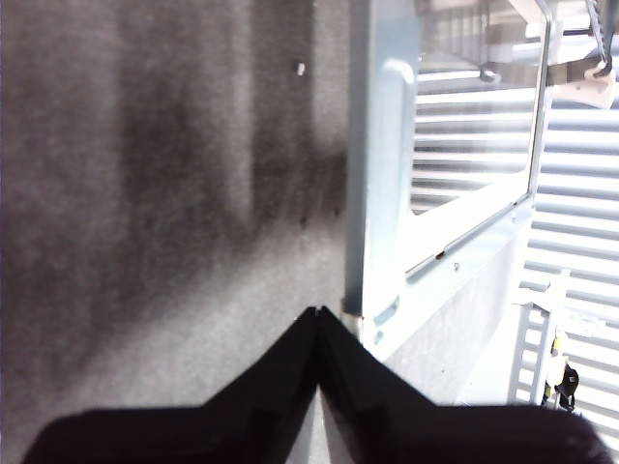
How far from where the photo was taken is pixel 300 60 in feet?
0.496

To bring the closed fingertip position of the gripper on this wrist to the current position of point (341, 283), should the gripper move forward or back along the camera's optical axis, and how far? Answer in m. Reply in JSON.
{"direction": "forward", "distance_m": 0.082}

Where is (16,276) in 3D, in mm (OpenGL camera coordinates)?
(-60, -9, -88)

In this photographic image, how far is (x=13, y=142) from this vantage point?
84 mm

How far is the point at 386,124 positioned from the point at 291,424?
7.2cm

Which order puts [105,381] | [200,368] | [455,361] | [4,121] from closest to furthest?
[4,121], [105,381], [200,368], [455,361]

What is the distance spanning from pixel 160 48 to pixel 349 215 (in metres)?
0.061

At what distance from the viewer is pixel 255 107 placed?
0.137 m

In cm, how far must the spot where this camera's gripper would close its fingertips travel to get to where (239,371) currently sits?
4.4

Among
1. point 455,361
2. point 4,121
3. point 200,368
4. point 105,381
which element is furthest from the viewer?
point 455,361

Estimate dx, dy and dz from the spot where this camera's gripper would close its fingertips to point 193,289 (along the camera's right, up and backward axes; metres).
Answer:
(-0.037, 0.013, -0.005)

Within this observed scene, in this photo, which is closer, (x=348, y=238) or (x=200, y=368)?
(x=348, y=238)

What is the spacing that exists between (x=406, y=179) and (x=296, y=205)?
2.02 inches

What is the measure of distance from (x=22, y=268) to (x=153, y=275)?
0.032m

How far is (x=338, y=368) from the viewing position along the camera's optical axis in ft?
0.303

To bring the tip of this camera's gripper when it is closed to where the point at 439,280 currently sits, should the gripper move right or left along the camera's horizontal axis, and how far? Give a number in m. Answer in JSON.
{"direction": "right", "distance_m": 0.047}

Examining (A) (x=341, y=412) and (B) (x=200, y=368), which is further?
(B) (x=200, y=368)

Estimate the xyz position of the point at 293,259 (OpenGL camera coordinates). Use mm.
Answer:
(-9, -10, -168)

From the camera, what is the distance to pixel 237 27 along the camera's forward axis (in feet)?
0.412

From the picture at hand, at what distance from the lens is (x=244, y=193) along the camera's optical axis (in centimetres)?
13.9

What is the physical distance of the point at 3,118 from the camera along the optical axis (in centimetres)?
8.2

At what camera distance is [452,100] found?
26.6 centimetres

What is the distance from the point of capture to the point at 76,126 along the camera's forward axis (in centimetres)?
9.3

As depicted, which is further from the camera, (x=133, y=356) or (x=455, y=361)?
(x=455, y=361)

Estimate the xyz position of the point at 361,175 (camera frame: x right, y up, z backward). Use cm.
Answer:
(1.1, 1.4, -10.7)
